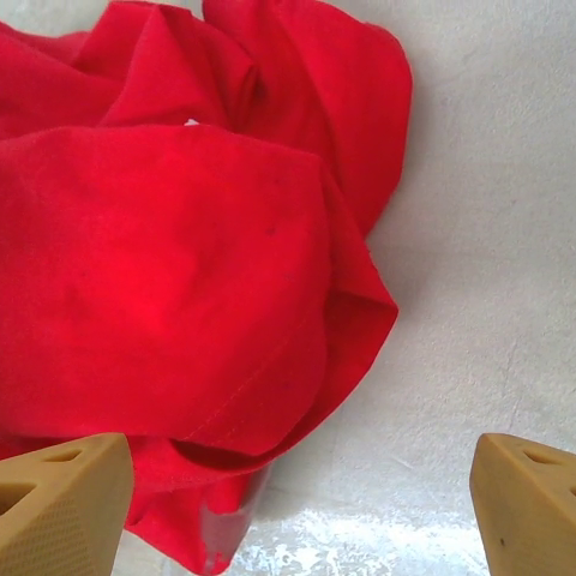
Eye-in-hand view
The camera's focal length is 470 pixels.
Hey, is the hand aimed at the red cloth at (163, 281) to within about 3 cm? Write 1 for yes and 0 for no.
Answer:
0
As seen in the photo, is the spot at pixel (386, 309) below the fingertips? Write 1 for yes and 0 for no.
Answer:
0
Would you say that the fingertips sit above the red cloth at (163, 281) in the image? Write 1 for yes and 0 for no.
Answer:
0
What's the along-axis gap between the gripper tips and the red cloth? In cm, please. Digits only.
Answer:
5.2
